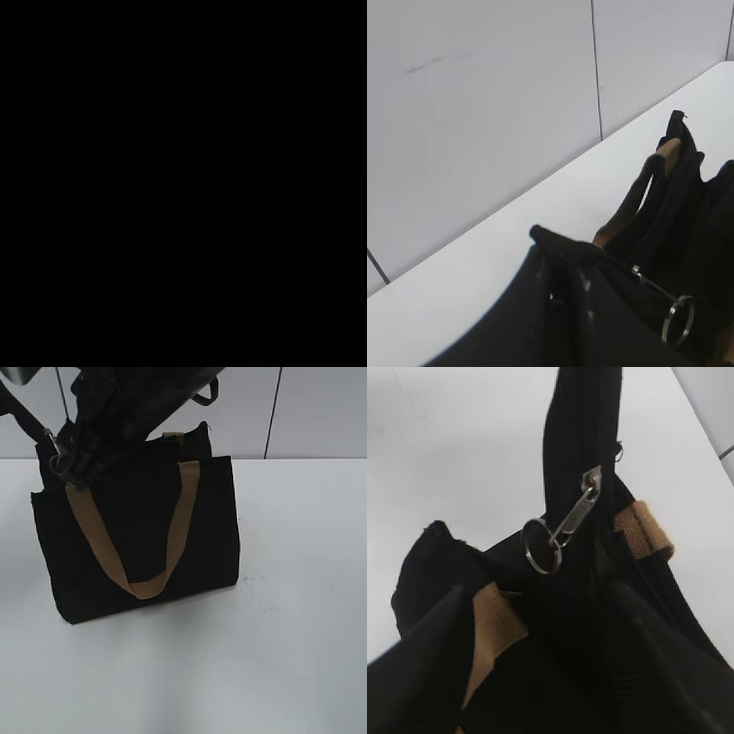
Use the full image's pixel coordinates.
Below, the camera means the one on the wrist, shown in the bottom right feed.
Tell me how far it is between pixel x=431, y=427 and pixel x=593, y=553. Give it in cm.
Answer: 29.0cm
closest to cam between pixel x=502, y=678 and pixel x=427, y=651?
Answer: pixel x=427, y=651
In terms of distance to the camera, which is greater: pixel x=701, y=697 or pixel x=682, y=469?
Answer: pixel x=682, y=469
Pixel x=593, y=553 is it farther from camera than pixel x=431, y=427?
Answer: no
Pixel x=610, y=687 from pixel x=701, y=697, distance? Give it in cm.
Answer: 9.5cm
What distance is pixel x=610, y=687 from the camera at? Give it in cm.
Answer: 15.7cm
